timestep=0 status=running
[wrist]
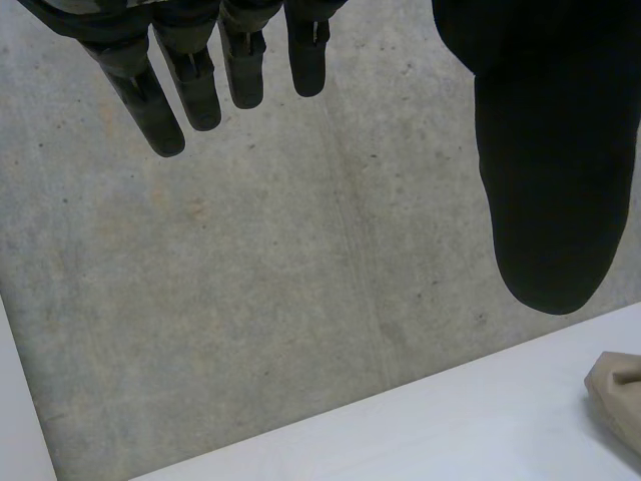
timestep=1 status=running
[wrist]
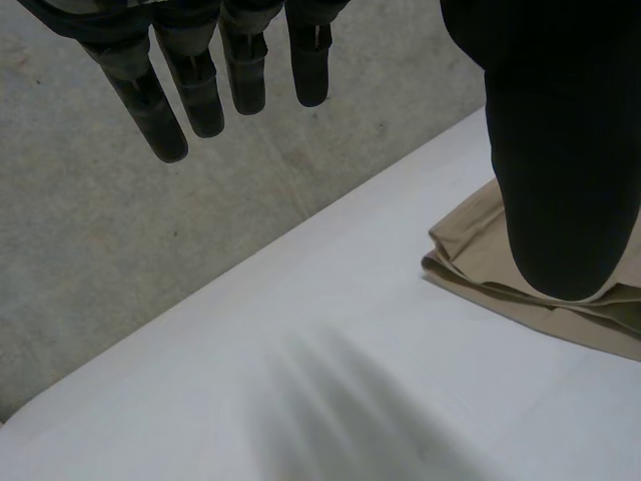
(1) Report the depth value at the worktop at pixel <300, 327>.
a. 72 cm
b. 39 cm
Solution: b
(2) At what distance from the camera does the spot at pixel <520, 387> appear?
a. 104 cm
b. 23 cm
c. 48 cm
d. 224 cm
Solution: b
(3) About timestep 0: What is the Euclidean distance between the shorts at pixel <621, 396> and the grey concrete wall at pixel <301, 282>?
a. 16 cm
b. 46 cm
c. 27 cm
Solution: b
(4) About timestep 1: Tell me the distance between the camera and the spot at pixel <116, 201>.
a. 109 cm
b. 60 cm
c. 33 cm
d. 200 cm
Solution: b
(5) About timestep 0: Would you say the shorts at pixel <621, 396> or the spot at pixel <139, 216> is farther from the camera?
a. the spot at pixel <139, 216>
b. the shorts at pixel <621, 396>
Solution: a
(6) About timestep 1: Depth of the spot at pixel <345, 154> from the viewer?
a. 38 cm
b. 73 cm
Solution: b
